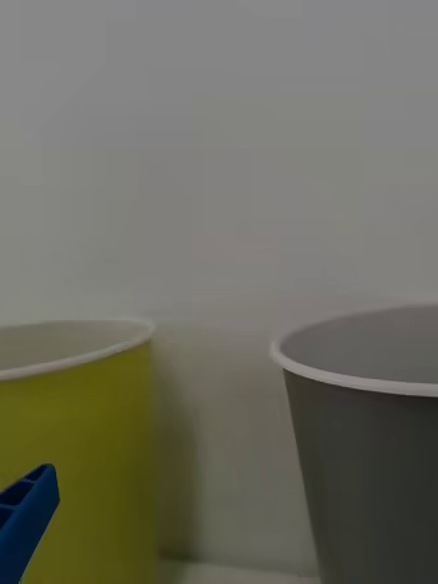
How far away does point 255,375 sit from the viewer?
0.424 metres

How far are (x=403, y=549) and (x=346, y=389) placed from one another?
77mm

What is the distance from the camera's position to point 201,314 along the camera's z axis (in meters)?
0.433

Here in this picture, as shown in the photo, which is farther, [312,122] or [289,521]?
[289,521]

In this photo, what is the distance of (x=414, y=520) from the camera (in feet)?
0.684

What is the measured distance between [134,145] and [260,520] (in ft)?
1.090

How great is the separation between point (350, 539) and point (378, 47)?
0.311 meters

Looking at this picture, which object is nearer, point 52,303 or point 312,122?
point 312,122

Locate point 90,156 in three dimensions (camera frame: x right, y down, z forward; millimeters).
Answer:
(-107, -113, 452)

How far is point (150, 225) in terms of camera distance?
0.439m

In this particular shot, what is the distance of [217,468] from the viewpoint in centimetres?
45.0

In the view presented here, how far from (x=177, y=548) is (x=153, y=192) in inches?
12.72

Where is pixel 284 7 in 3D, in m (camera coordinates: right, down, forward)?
(0.047, -0.202, 0.379)

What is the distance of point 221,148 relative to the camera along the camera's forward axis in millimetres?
407

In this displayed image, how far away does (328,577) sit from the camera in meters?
0.269

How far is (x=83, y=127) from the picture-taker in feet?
1.483

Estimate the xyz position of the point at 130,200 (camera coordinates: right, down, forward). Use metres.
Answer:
(-0.072, -0.075, 0.443)

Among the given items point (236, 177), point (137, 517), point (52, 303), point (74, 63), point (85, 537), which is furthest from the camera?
point (52, 303)

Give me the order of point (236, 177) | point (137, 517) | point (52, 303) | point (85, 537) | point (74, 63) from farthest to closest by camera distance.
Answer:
point (52, 303) → point (74, 63) → point (236, 177) → point (137, 517) → point (85, 537)

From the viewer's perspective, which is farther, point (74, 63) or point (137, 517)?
point (74, 63)

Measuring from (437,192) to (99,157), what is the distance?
10.58 inches

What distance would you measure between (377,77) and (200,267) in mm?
190

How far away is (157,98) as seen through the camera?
0.422 meters
